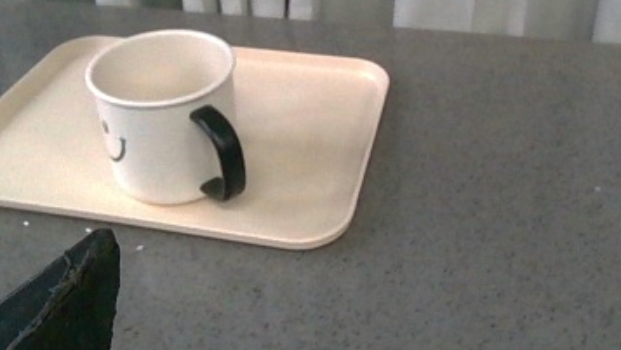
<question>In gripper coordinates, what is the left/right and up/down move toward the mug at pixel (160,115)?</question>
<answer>left 4.9 inches, then down 6.0 inches</answer>
